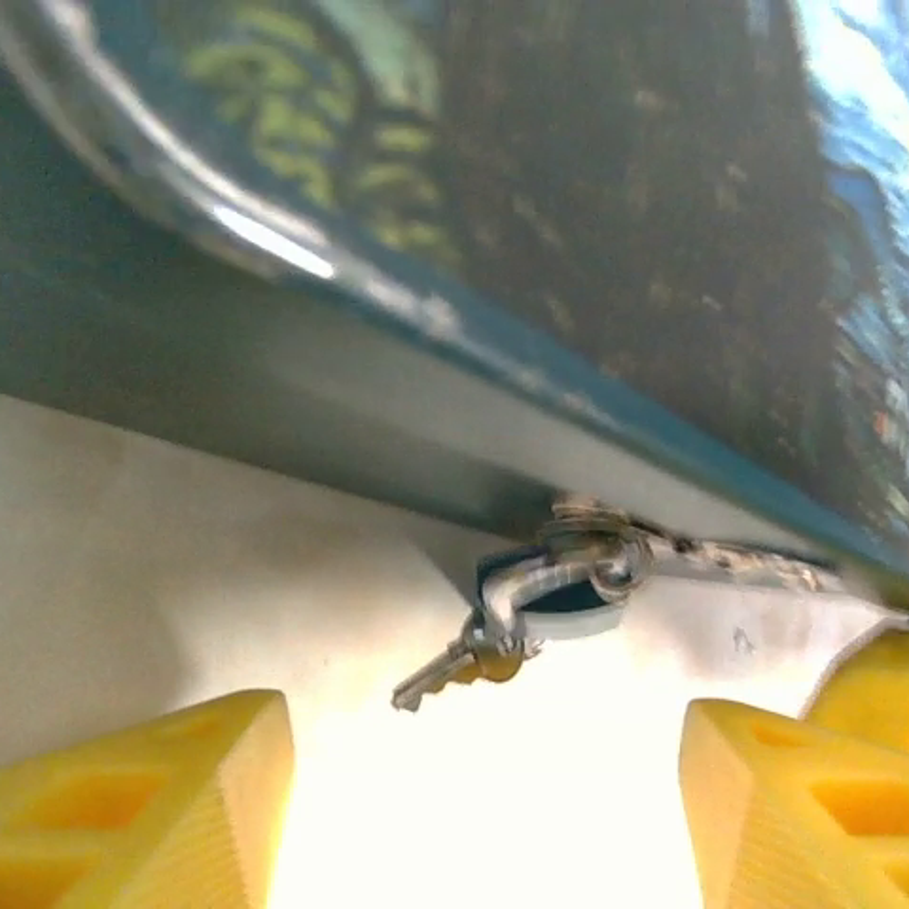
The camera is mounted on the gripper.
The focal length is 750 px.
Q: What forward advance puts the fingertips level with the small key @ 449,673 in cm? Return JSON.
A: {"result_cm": 3.3}
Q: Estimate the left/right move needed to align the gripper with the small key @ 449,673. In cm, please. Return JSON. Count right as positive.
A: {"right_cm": -0.7}
